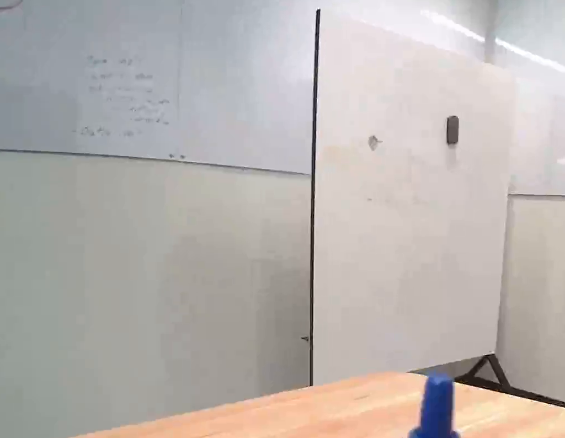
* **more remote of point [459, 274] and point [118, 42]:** point [459, 274]
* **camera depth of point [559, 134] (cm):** 259
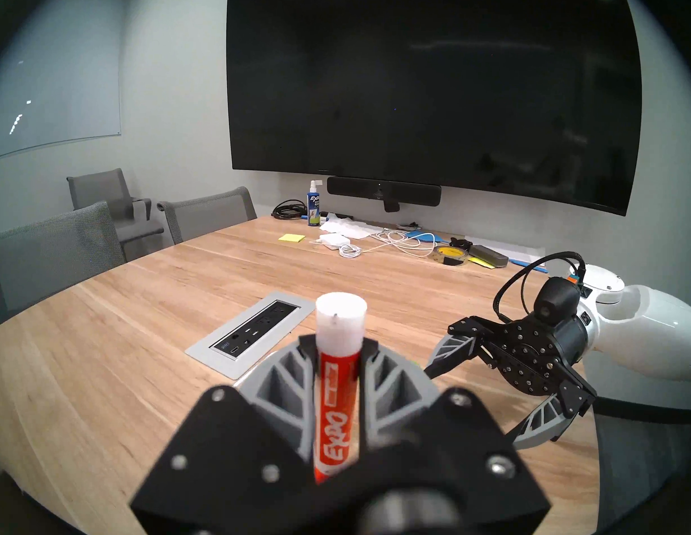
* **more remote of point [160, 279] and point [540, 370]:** point [160, 279]
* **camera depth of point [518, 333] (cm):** 26
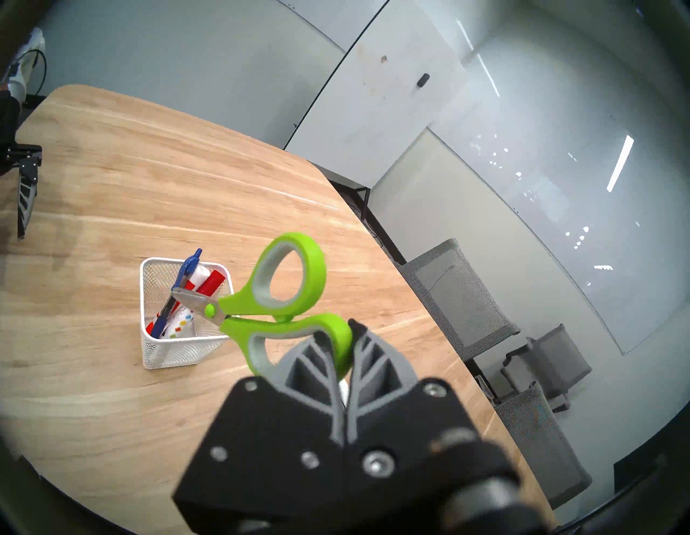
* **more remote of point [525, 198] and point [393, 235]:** point [393, 235]
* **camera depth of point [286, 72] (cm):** 181
